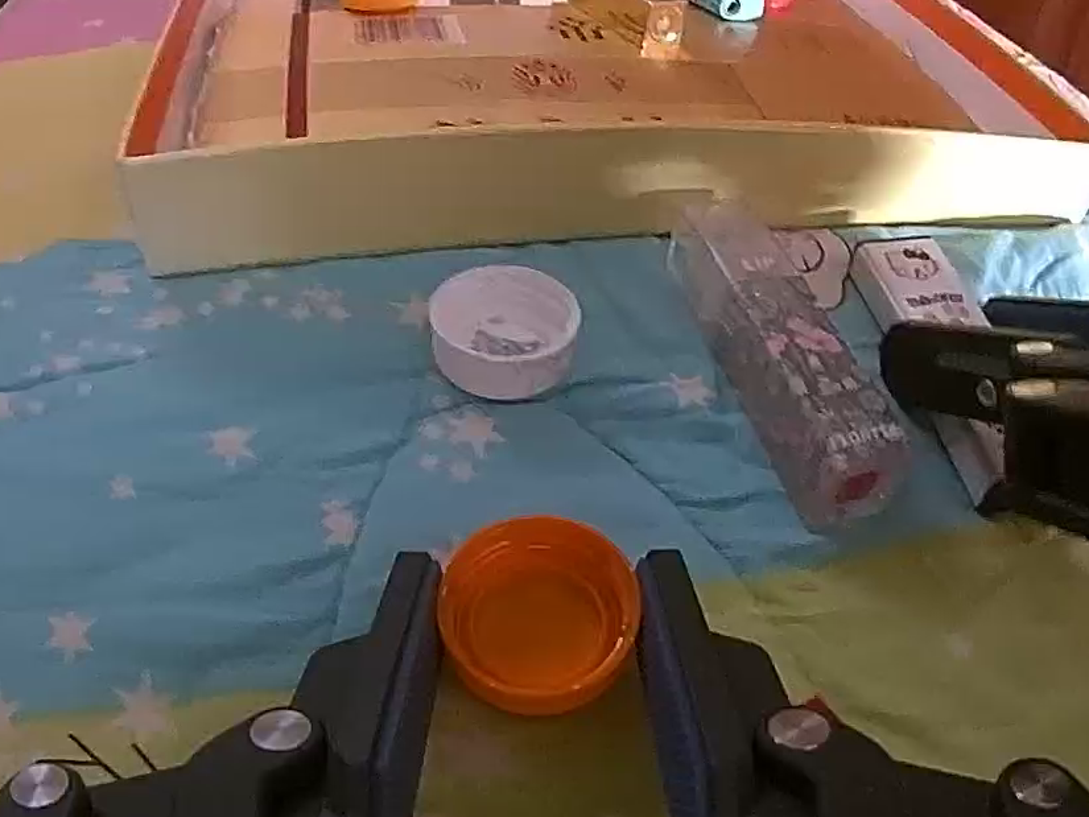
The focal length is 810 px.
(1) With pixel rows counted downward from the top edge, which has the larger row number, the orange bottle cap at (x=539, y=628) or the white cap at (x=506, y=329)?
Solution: The orange bottle cap.
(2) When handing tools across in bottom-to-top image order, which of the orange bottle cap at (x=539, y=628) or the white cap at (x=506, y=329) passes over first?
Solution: The orange bottle cap.
